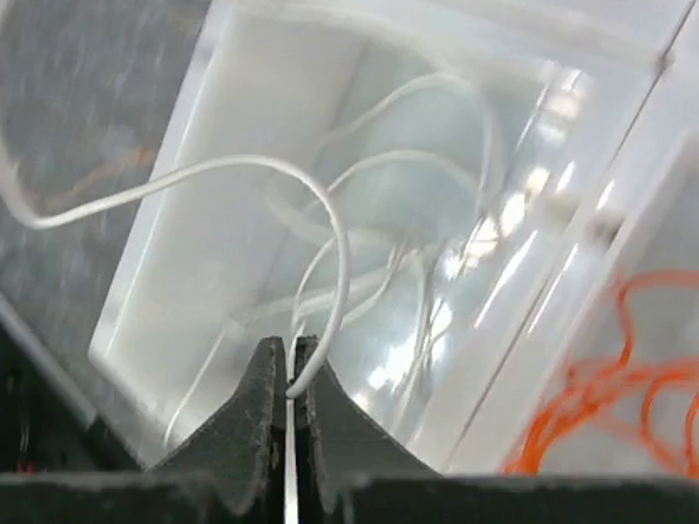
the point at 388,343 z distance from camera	25 centimetres
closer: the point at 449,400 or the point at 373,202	the point at 449,400
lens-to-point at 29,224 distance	35 centimetres
